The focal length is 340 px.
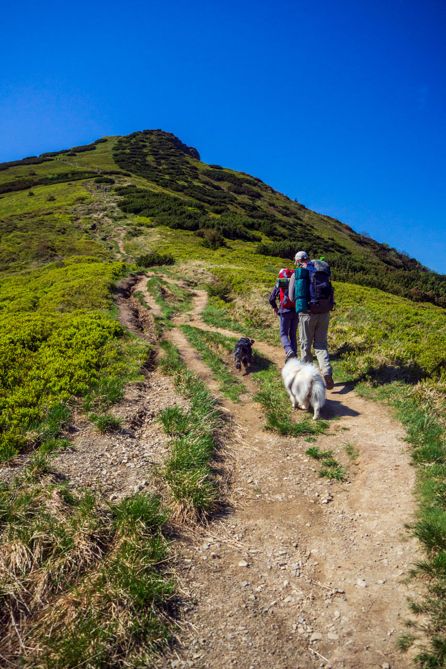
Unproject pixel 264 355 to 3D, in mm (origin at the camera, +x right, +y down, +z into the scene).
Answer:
(1131, 580, 9211)

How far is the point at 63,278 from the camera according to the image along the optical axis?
1689 cm

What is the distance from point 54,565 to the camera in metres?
3.15

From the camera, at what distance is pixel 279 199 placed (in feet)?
238

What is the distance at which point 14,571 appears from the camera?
3084 millimetres

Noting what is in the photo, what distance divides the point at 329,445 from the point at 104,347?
594 centimetres

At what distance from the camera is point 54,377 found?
6.94 m

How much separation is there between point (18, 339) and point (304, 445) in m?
7.59

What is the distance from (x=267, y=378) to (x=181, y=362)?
217 centimetres

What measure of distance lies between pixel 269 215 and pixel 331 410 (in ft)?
160

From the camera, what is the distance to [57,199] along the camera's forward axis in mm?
42500

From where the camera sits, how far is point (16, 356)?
311 inches

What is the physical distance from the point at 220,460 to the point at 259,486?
701 millimetres

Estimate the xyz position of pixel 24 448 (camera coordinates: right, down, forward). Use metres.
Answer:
(-2.97, 1.70, 5.02)

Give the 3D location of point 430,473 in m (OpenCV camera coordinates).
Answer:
(2.61, 1.75, 4.23)

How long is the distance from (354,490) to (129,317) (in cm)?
950

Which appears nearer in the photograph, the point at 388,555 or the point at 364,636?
the point at 364,636

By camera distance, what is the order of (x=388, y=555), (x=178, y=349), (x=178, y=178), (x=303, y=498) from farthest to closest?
(x=178, y=178) > (x=178, y=349) > (x=303, y=498) > (x=388, y=555)

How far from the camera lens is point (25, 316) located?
1088cm

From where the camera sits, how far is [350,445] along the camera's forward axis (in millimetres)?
5297

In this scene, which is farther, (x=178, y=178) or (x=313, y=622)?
(x=178, y=178)

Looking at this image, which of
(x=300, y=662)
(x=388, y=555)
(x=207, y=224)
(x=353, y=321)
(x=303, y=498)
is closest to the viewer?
(x=300, y=662)

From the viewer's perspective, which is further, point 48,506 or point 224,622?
point 48,506
